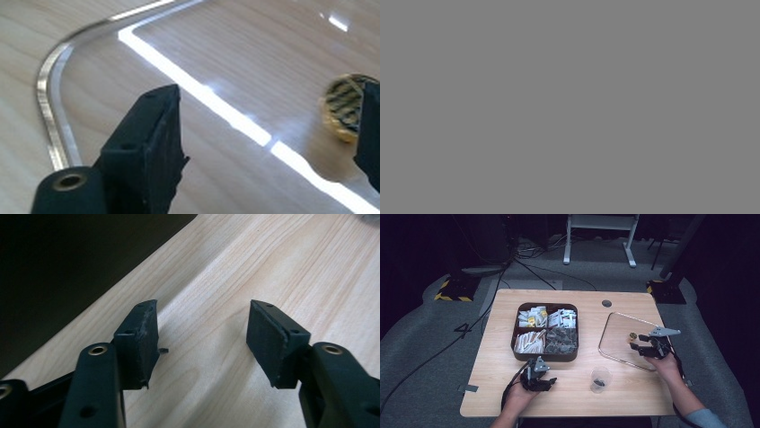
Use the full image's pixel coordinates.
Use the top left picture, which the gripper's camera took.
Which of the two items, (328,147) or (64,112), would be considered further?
(64,112)

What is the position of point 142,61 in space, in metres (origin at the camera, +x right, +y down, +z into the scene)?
(-0.026, -0.026, 0.204)

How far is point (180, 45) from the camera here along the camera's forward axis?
0.21 m

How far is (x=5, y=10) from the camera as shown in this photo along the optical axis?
0.24 meters

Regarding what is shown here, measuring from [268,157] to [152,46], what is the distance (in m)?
0.09

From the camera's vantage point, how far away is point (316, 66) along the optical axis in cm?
19.2

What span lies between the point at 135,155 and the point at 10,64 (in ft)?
0.56

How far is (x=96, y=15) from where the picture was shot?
0.745 feet

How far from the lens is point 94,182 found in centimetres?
6.8

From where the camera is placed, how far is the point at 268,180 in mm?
162

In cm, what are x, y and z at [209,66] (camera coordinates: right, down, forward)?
(1.1, -2.2, 19.8)

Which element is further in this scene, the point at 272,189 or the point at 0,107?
the point at 0,107

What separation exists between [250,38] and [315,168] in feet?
0.28

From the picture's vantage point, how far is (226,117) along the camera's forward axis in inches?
7.11

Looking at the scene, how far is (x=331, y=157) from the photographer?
0.538ft

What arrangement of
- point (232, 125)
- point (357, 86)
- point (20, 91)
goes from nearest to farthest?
point (357, 86) → point (232, 125) → point (20, 91)

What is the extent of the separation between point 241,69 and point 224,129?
3.8 cm
